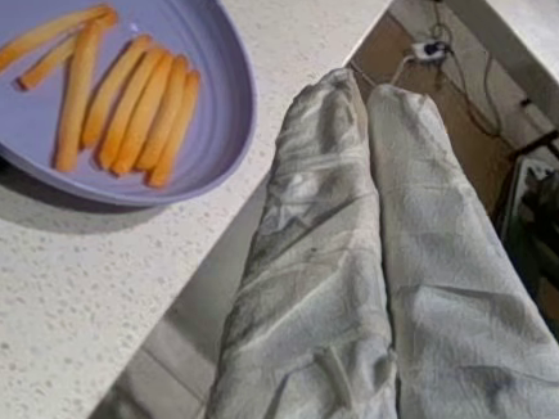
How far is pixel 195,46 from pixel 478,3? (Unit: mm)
462 millimetres

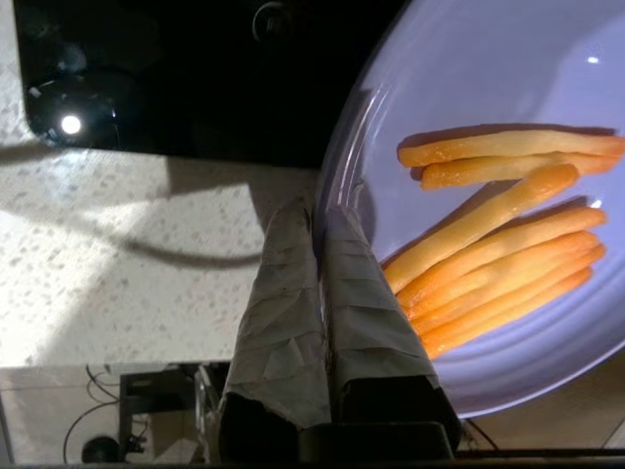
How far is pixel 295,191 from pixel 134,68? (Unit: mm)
68 millimetres

